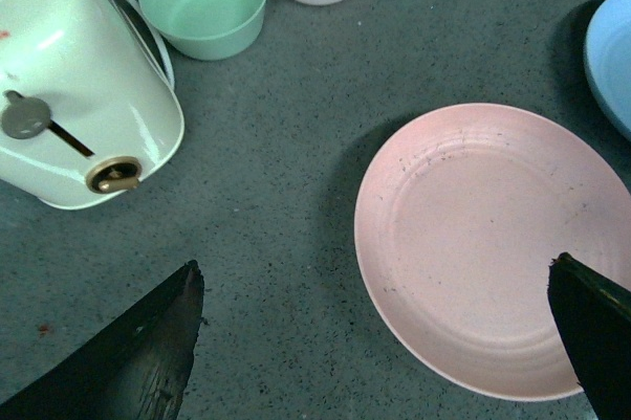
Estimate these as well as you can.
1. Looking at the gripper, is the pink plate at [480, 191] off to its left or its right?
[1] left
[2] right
2
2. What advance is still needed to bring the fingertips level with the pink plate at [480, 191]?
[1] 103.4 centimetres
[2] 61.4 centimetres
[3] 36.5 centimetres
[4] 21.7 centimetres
4
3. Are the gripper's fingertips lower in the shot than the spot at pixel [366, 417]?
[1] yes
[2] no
2
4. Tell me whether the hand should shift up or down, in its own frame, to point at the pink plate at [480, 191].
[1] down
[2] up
1
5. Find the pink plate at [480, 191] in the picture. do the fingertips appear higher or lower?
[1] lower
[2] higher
1
